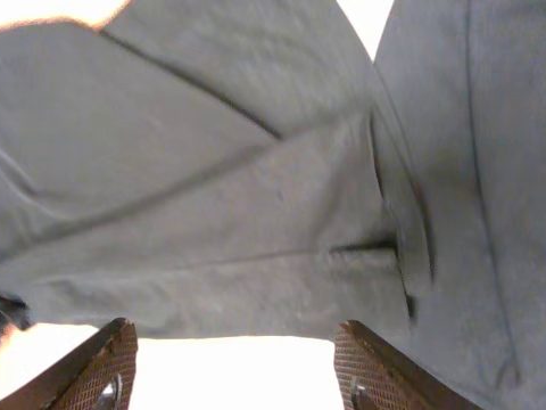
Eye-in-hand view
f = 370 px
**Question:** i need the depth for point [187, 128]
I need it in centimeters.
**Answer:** 27.5 centimeters

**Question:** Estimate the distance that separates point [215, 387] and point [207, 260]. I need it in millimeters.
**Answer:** 132 millimeters

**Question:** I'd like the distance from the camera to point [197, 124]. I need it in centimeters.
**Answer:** 27.2 centimeters

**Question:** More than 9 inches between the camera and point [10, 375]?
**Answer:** yes

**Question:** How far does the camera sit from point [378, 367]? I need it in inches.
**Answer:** 2.8 inches

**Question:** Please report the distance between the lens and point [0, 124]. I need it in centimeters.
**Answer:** 33.1 centimeters

